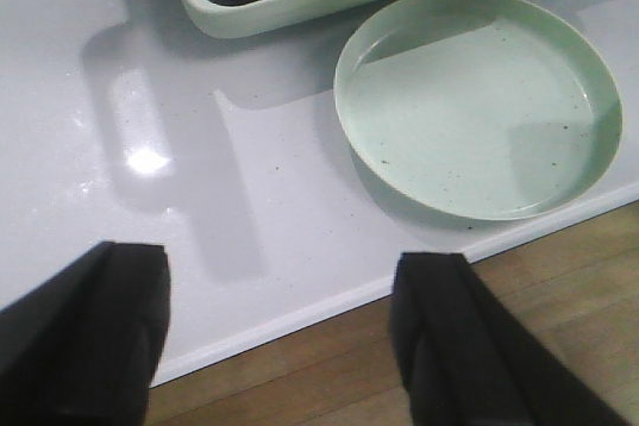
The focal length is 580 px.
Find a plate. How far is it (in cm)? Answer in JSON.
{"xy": [476, 101], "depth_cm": 40.3}
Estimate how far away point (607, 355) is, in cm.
104.2
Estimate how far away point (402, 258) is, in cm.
10.8
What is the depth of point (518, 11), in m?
0.43
